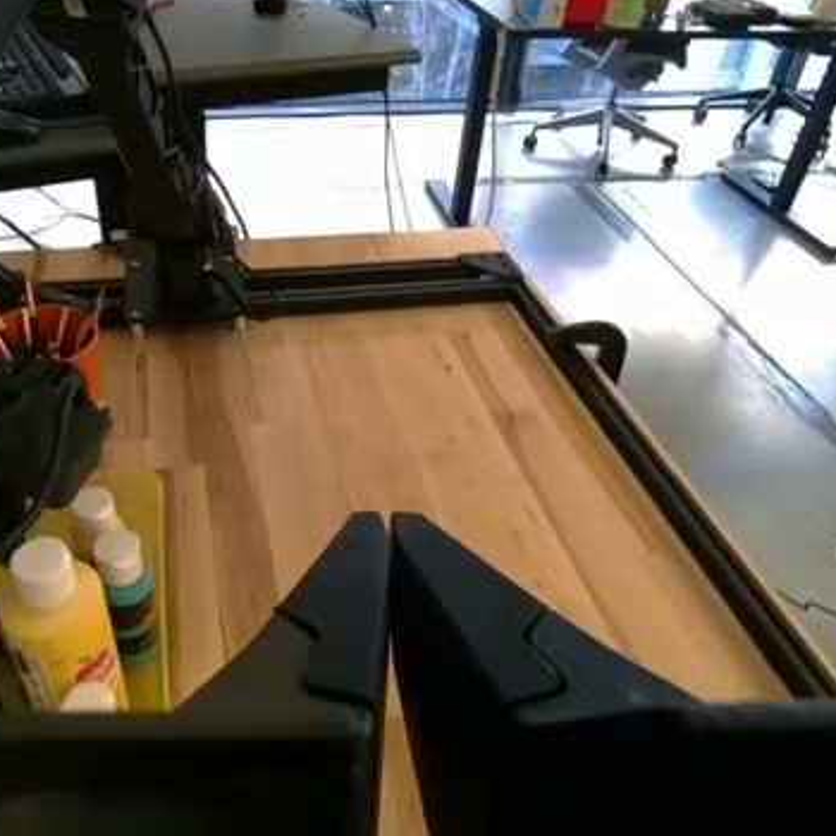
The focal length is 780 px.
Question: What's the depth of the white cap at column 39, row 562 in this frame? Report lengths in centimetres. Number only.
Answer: 35.9

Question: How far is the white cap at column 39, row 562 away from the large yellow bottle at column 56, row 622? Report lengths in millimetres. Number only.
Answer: 30

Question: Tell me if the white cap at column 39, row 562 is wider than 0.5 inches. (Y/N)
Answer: Y

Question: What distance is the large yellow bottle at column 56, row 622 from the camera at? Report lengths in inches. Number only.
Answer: 14.2

